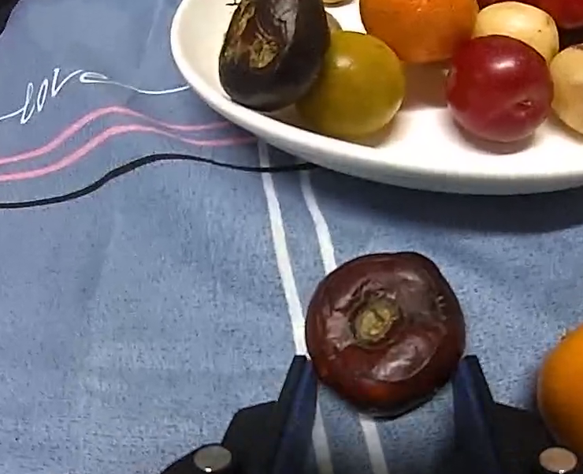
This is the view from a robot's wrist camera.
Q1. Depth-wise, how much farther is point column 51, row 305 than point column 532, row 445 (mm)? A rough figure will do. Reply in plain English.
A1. The extra depth of point column 51, row 305 over point column 532, row 445 is 77 mm.

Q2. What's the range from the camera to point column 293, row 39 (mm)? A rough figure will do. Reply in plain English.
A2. The camera sees point column 293, row 39 at a depth of 131 mm.

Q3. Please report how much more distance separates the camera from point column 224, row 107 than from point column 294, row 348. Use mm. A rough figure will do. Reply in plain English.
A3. Point column 224, row 107 sits deeper in the scene than point column 294, row 348, by 21 mm.

